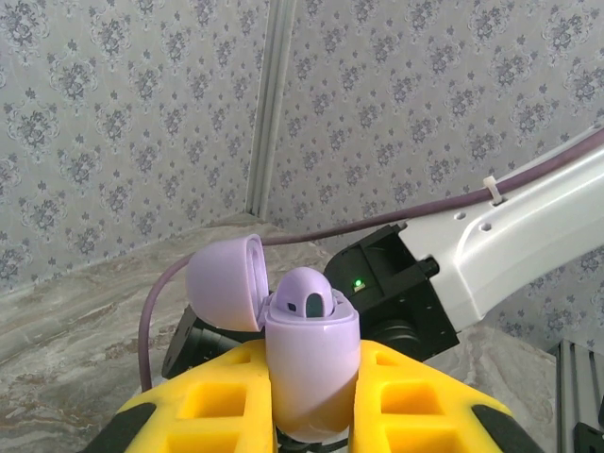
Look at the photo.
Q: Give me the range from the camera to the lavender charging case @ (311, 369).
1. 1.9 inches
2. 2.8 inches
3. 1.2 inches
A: 2
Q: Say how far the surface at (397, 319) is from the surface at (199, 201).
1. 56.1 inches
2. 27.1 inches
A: 2
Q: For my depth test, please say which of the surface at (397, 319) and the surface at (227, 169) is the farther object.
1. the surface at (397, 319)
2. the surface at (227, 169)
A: 2
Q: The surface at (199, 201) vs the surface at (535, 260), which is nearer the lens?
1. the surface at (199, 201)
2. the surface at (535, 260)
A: 2
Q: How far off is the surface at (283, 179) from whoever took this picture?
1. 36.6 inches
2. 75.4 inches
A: 1
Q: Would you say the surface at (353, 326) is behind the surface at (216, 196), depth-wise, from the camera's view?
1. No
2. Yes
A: 1
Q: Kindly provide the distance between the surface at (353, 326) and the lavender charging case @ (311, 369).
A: 0.5 inches
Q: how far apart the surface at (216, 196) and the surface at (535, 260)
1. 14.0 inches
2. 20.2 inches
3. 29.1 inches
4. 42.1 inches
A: 3
